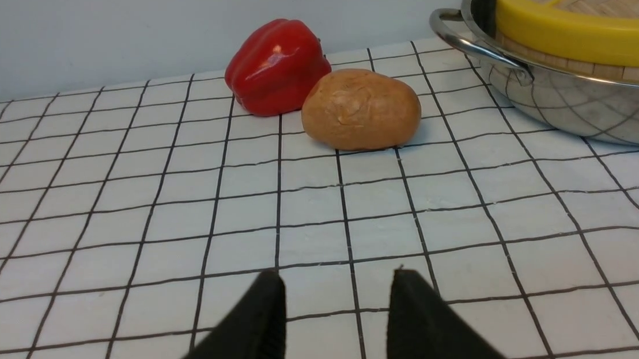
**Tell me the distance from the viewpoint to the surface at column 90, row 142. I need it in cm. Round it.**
The camera is 46 cm from the surface at column 90, row 142.

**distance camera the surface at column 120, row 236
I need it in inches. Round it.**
I'd estimate 14 in.

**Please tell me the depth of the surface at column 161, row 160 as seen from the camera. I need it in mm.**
Approximately 426 mm.

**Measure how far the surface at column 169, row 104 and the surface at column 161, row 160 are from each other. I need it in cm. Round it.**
It comes to 9 cm.

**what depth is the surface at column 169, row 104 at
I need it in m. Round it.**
It's roughly 0.50 m from the lens.

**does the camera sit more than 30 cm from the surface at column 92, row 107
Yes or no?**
yes

